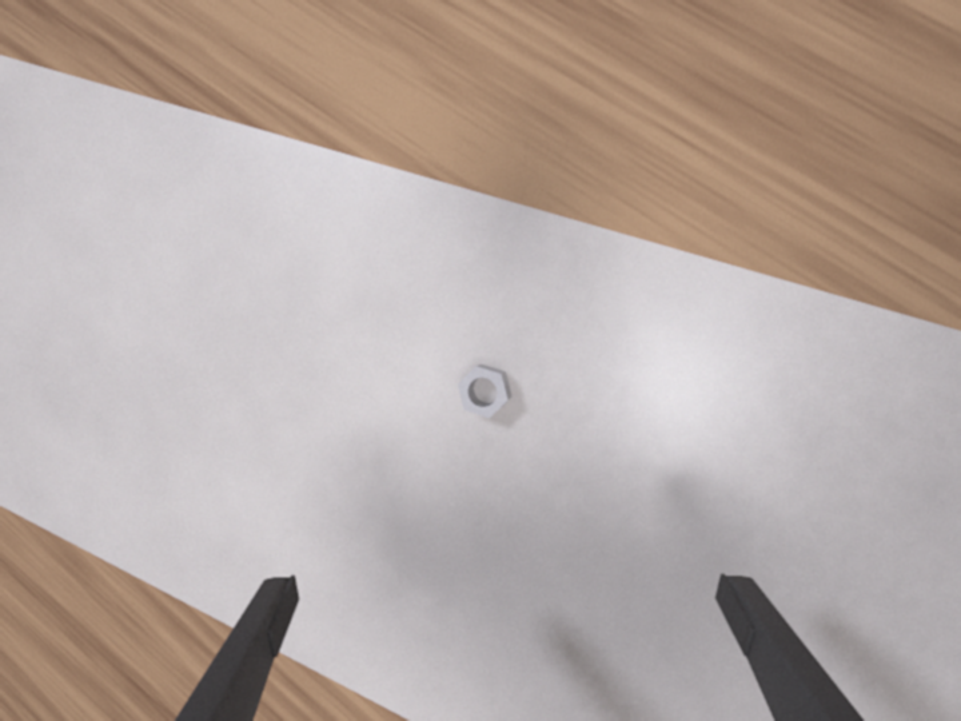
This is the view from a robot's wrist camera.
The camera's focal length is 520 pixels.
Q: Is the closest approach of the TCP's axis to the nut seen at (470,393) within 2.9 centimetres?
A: yes
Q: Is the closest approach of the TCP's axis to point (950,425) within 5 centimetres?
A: no
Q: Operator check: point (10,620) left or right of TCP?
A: left
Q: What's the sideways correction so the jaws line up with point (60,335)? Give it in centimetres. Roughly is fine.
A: left by 19 centimetres
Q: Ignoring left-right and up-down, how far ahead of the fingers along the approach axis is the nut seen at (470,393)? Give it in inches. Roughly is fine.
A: 3 inches
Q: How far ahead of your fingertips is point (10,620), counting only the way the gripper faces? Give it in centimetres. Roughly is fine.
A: 10 centimetres
